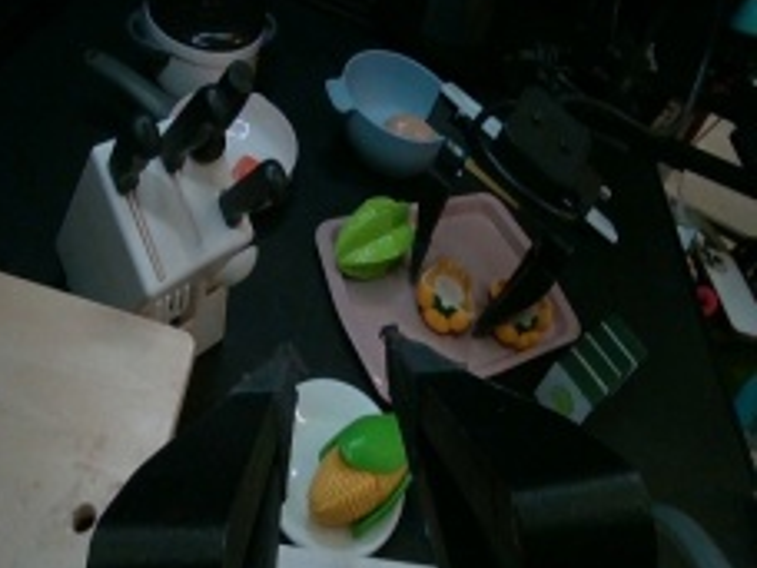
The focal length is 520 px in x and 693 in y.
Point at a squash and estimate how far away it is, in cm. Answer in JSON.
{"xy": [446, 313], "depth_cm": 39.9}
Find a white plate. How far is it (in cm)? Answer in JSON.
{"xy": [336, 539], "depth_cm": 30.5}
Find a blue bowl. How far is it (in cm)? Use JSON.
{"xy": [396, 97], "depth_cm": 54.7}
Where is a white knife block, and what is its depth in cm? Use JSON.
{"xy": [167, 187], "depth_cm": 26.6}
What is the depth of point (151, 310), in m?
0.26
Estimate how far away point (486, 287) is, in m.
0.46
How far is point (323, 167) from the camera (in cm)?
49.9
